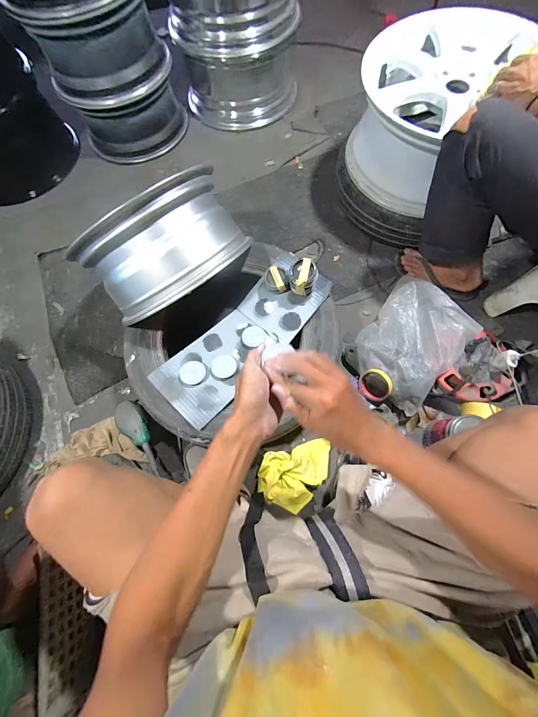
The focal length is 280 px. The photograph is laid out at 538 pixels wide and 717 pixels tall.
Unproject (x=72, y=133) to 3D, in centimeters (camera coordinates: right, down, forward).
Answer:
(-81.7, -93.7, 117.3)

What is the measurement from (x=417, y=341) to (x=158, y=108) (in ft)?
4.130

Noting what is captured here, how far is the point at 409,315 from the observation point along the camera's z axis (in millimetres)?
753

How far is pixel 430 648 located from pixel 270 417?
0.255 m

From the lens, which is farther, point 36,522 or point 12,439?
point 12,439

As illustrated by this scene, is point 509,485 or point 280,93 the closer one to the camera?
point 509,485

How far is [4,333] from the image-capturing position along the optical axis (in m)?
0.923

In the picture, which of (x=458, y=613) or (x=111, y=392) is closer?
(x=458, y=613)

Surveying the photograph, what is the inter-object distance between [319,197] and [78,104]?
3.094ft

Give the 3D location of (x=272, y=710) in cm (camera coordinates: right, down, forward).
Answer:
(0.2, 23.6, 18.9)

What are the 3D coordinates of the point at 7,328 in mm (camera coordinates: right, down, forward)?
(-861, -99, 931)

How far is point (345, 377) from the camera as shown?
0.342 m

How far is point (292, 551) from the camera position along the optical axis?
0.369 m

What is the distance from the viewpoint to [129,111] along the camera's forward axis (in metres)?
1.066

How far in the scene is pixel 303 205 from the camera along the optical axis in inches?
38.08

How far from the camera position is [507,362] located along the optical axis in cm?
65.8

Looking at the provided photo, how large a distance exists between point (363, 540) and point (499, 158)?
26.96 inches

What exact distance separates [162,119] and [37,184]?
601mm

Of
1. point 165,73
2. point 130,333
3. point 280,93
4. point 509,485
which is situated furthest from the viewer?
point 280,93

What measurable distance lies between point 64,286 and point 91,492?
886 millimetres

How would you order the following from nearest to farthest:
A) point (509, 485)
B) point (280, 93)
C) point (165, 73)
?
point (509, 485)
point (165, 73)
point (280, 93)

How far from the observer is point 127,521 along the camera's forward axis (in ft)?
1.174

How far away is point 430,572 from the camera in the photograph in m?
0.357
